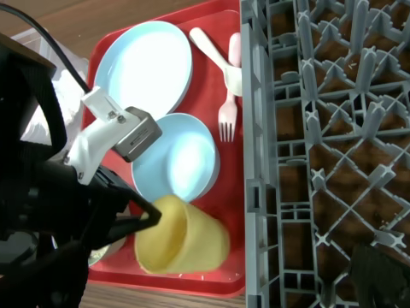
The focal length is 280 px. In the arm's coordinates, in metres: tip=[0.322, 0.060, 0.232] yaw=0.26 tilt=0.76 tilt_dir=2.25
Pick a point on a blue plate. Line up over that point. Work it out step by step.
Blue plate: pixel (142, 64)
Going straight down, the gripper lands at: (294, 234)
Gap right in the picture: about -0.227 m
Gap up in the picture: about 0.266 m
Picture right, in the arm's axes = (cos(yaw), sin(yaw)) = (cos(0.26), sin(0.26)) = (0.966, 0.257)
Picture up, in the arm's axes = (-sin(yaw), cos(yaw)) = (-0.257, 0.966)
Move = gap right * picture right + gap up * picture up = -0.227 * (0.966, 0.257) + 0.266 * (-0.257, 0.966) = (-0.288, 0.199) m
Goal = tip + move = (0.322, 0.060) + (-0.288, 0.199) = (0.034, 0.259) m
Distance to move = sqrt((-0.288)^2 + 0.199^2) = 0.350 m
Lined up before the move (within 0.02 m)? 0.350 >= 0.02, so no
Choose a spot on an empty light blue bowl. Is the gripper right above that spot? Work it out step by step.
Empty light blue bowl: pixel (178, 158)
Going straight down, the gripper lands at: (294, 234)
Gap right in the picture: about -0.152 m
Gap up in the picture: about 0.099 m
Picture right, in the arm's axes = (cos(yaw), sin(yaw)) = (cos(0.26), sin(0.26)) = (0.966, 0.257)
Picture up, in the arm's axes = (-sin(yaw), cos(yaw)) = (-0.257, 0.966)
Move = gap right * picture right + gap up * picture up = -0.152 * (0.966, 0.257) + 0.099 * (-0.257, 0.966) = (-0.172, 0.057) m
Goal = tip + move = (0.322, 0.060) + (-0.172, 0.057) = (0.150, 0.117) m
Distance to move = sqrt((-0.172)^2 + 0.057^2) = 0.181 m
Lined up (within 0.02 m)? 0.181 >= 0.02, so no
